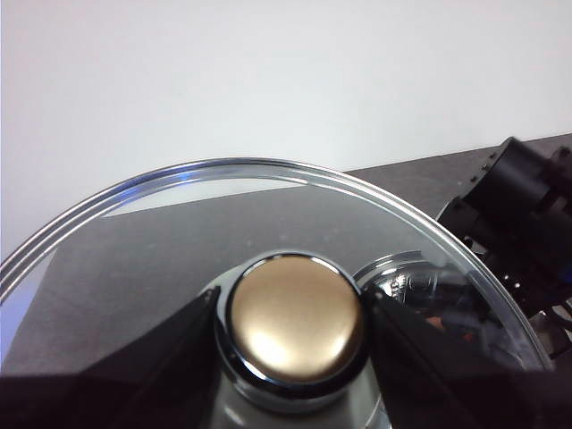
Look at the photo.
the spot at [114, 120]–the lid at [267, 233] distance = 35.8 cm.
line length the spot at [182, 139] to the spot at [8, 130] = 30.5 cm.
the lid at [267, 233] distance from viewpoint = 77.4 cm.
the spot at [114, 120] range from camera = 76.7 cm.
distance from the spot at [555, 145] to the spot at [453, 249] = 91.7 cm.
the spot at [555, 145] camera distance = 95.8 cm.
the spot at [453, 249] observed depth = 22.9 cm.
